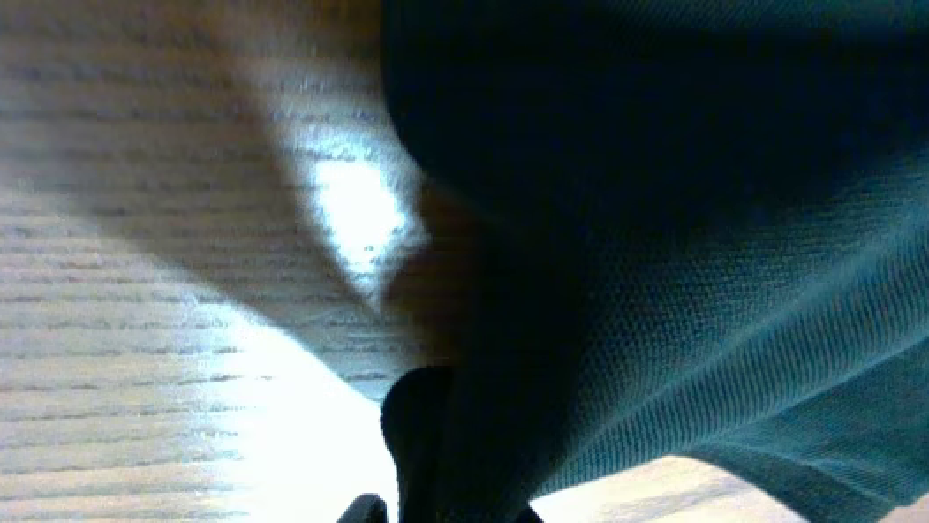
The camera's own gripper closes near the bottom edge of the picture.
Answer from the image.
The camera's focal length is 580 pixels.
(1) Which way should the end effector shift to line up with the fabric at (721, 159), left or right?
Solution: Right for the fabric at (721, 159).
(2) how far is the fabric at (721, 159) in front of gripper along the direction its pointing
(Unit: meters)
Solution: Around 0.010 m forward.
